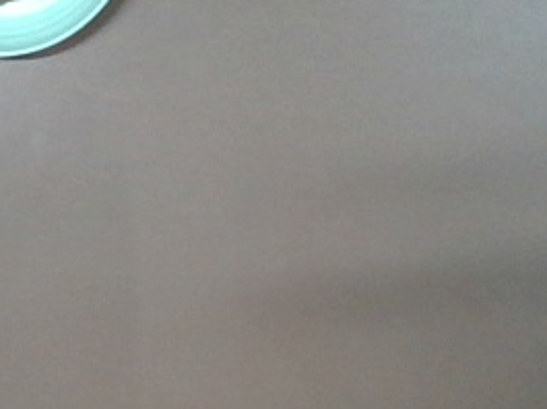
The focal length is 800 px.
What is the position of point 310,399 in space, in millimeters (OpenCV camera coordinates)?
(28, 154, 635)

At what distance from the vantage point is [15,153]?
0.583 m

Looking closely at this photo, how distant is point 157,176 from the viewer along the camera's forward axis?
0.597m

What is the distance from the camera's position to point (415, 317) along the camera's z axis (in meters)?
0.635

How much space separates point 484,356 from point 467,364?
14 millimetres

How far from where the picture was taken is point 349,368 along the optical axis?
2.083 feet

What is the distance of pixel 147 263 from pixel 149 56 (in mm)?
154

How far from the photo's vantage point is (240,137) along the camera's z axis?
1.972ft

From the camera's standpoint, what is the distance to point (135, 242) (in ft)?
1.976

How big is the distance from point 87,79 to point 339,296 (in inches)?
9.89

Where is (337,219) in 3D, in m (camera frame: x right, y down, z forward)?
(0.046, 0.012, 0.618)

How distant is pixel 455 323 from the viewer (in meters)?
0.639

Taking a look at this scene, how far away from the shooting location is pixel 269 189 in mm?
609

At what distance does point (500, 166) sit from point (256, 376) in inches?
9.53

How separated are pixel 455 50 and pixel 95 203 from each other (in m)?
0.286

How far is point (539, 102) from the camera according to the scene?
0.624 m

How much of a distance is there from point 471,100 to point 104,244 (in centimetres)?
29.2

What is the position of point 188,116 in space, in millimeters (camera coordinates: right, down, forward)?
(-64, -65, 594)
